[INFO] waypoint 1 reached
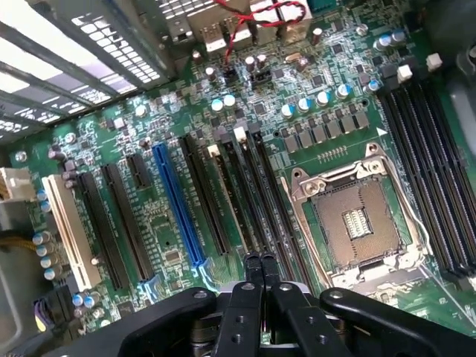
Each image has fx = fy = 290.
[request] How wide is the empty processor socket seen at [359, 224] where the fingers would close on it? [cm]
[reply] 4.8 cm
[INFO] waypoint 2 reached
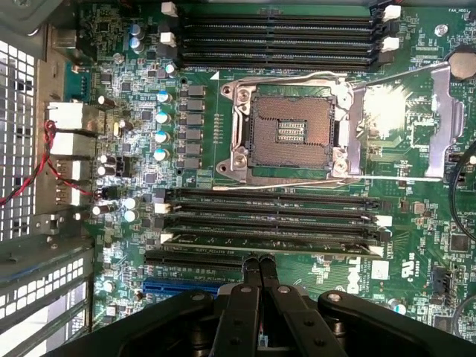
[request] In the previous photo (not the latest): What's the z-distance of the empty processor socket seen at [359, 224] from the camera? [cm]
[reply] 20.7 cm
